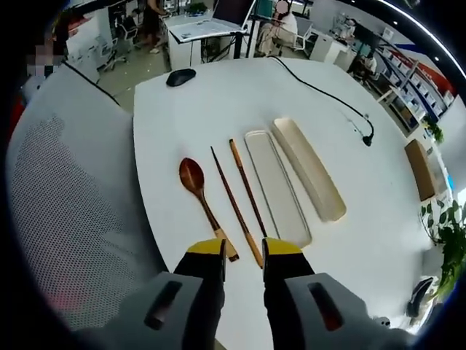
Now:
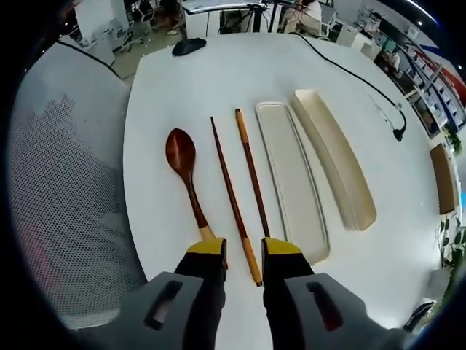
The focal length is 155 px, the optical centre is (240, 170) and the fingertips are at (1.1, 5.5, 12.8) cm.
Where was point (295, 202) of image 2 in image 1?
[280, 206]
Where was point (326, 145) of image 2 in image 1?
[300, 161]
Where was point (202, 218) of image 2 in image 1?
[215, 222]
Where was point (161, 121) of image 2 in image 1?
[169, 150]
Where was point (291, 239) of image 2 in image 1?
[281, 233]
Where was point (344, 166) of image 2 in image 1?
[316, 177]
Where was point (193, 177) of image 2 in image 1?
[204, 193]
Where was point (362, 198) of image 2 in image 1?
[334, 199]
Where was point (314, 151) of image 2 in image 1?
[291, 166]
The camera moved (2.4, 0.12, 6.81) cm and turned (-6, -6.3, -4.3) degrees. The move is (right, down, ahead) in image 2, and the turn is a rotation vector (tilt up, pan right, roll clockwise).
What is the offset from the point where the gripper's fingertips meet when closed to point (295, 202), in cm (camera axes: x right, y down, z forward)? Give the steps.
In image 1: (280, 206)
Lens distortion: small
Without the rotation = (280, 206) rotated by (6, 6.3, 4.3) degrees = (295, 194)
Disparity in y = 194 − 202 = -8 px, too small to triangulate
Estimated depth ≈ 18.0 cm
Right of the camera ≈ 6.7 cm
Down from the camera ≈ 4.0 cm
Offset = (right, down, depth) − fingertips = (6.7, 4.0, 18.0) − (1.1, 5.5, 12.8) = (5.6, -1.5, 5.2) cm
Would the fingertips close on that exact spot? no
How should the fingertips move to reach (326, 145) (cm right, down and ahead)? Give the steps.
In image 1: (300, 161)
Lens distortion: too large to triangulate
Estimated depth ≈ 20.5 cm
Right of the camera ≈ 12.9 cm
Down from the camera ≈ -3.7 cm
Offset = (right, down, depth) − fingertips = (12.9, -3.7, 20.5) − (1.1, 5.5, 12.8) = (11.8, -9.2, 7.7) cm
Would the fingertips close on that exact spot? no
